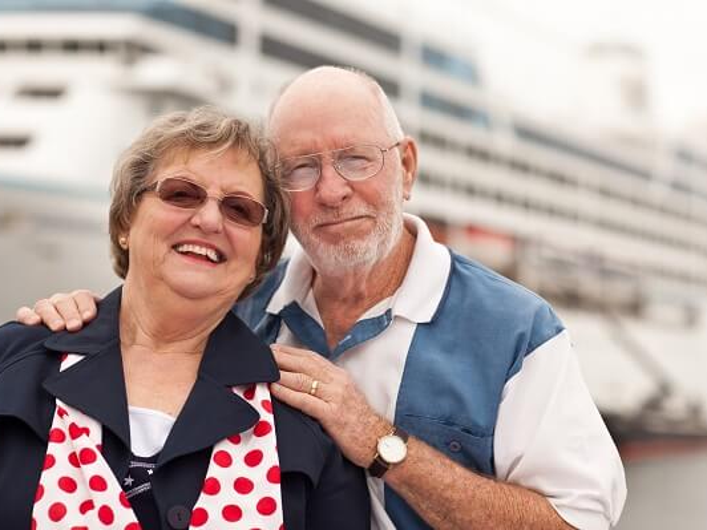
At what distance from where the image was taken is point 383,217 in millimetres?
2785

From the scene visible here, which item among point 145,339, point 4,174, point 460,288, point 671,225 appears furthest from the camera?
point 671,225

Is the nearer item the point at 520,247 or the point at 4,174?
the point at 4,174

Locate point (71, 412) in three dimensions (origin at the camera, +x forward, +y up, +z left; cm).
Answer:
(210, -30, 58)

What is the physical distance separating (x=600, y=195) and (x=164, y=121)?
26.8 m

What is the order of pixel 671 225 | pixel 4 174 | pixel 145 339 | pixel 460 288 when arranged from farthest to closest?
pixel 671 225 > pixel 4 174 > pixel 460 288 > pixel 145 339

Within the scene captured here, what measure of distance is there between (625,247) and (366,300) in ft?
89.2

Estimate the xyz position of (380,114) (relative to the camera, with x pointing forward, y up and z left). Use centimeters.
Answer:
(279, 41, -7)

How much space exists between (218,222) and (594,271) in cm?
2451

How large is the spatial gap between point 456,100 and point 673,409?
9.63m

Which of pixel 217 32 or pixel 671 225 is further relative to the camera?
pixel 671 225

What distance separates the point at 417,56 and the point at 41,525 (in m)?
20.3

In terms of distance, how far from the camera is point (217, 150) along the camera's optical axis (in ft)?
7.42

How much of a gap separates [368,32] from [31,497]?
1882 centimetres

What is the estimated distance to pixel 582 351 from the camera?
74.2 ft

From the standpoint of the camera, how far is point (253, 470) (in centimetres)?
214

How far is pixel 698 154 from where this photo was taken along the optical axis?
33.7m

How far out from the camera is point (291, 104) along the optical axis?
2750 mm

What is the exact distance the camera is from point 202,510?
6.77 ft

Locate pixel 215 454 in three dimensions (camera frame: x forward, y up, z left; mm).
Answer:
(2133, -396, 287)

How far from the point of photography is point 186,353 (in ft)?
7.64

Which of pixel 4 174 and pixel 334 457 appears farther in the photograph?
pixel 4 174

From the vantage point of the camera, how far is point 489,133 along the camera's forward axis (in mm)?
23829
